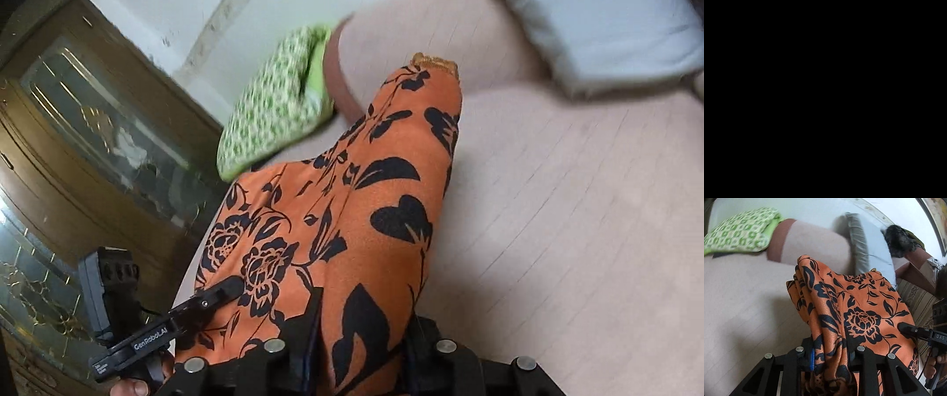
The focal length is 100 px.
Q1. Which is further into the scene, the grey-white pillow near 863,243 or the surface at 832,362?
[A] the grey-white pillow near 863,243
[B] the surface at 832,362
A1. [A]

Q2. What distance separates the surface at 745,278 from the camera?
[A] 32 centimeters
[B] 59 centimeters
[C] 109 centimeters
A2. [A]

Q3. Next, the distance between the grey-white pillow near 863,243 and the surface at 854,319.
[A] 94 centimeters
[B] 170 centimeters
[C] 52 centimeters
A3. [C]

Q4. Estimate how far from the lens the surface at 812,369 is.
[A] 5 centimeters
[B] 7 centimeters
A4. [B]

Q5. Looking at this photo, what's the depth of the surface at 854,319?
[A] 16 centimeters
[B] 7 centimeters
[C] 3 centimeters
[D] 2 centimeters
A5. [A]

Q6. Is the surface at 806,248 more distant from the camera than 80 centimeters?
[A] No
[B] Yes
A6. [A]

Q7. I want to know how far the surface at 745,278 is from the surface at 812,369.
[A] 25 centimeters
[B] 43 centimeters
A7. [B]

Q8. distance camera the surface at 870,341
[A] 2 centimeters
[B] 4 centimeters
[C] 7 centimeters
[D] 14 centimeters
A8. [D]

